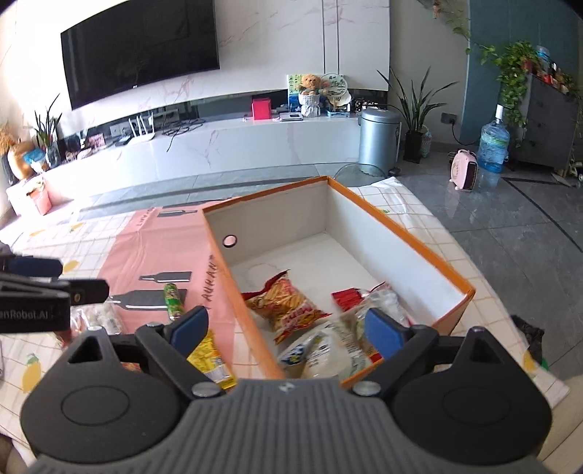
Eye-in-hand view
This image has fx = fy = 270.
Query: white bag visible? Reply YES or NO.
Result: YES
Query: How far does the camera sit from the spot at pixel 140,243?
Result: around 49.6 centimetres
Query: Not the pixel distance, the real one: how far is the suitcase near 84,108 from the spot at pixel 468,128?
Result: can't see any suitcase
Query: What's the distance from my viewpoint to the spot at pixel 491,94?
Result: around 159.9 centimetres
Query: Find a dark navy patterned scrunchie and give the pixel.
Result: not in this picture
